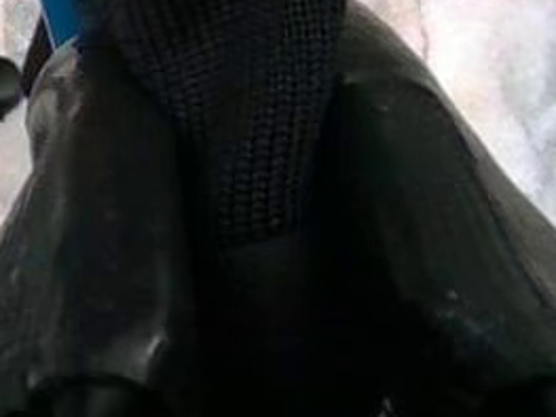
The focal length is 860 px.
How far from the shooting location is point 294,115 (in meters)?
0.07

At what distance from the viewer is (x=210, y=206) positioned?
6.6cm

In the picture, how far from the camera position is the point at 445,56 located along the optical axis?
91.0 centimetres

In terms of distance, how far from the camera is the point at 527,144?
2.974 ft

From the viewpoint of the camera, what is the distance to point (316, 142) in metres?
0.07

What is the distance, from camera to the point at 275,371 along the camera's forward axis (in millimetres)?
68

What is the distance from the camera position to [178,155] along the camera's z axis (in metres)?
0.07

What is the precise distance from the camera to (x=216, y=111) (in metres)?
0.07

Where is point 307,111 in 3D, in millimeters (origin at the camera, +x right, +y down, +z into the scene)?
(2, -7, 66)

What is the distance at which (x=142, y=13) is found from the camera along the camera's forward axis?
0.218 feet
